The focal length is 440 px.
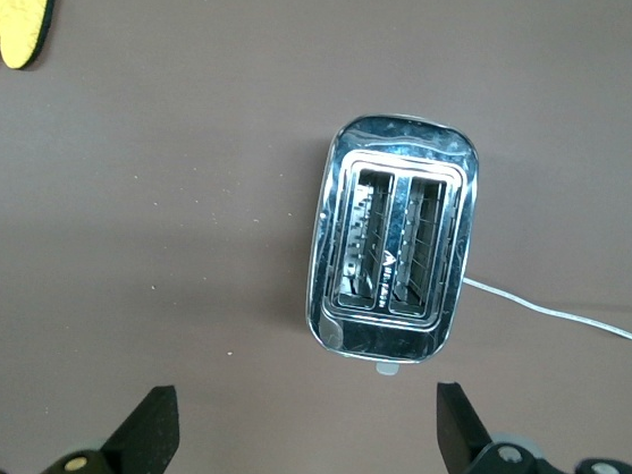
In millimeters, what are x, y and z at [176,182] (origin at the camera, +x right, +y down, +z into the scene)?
(-192, -76, 612)

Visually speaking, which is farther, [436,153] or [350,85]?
[350,85]

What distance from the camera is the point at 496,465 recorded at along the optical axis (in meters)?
0.10

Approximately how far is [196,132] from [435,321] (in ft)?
1.31

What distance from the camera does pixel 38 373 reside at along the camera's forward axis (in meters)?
0.65

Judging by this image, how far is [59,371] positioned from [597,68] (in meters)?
0.87

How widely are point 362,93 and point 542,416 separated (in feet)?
1.75

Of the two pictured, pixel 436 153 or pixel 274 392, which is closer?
pixel 436 153

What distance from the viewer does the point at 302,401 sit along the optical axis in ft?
2.09

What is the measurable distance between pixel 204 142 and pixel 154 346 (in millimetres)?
297

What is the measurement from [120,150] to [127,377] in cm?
32.1

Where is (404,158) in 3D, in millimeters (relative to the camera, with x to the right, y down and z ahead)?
(86, -76, 420)

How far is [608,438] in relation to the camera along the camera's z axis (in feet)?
2.06

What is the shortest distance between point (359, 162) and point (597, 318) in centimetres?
45.1

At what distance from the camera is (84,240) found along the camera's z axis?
24.59 inches

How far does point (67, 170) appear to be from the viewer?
0.62 metres

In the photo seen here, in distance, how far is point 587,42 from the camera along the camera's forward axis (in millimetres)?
576

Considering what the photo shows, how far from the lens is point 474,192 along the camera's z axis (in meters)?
0.43

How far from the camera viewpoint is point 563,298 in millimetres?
610

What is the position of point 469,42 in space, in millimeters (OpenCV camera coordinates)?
(208, -265, 582)
